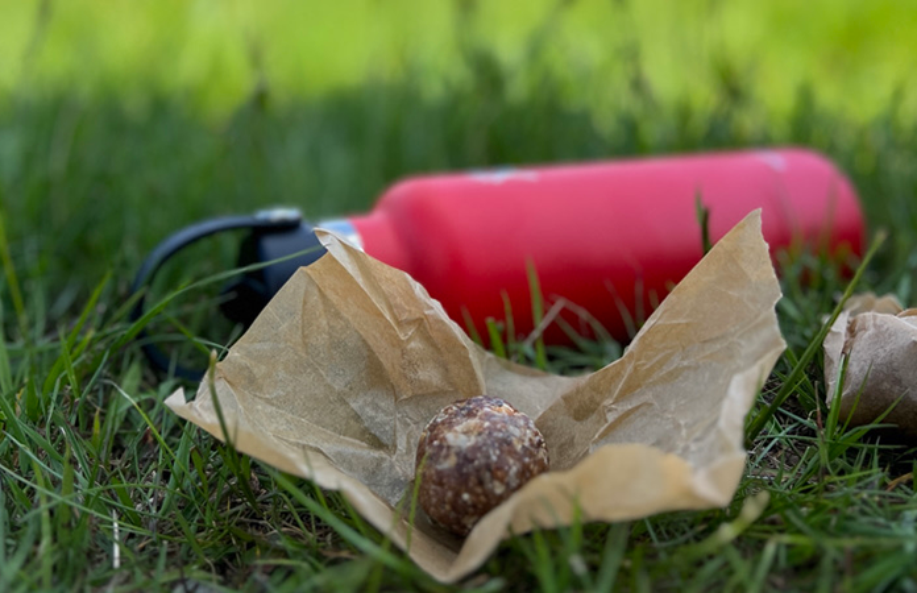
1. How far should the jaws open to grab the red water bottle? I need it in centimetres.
6.2 cm, roughly.
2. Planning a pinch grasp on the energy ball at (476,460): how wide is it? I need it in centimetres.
Probably around 3.5 cm.
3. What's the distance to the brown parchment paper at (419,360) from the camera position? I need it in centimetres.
Estimated at 39.6 cm.
